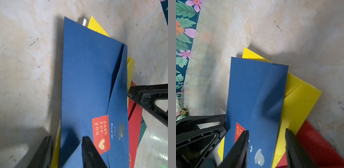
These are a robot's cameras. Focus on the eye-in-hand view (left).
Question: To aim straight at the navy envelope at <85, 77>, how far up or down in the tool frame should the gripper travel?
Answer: Up: 0.043 metres

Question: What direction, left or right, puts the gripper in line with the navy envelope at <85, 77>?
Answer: Right

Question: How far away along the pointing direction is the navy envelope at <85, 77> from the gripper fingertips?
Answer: 0.033 metres

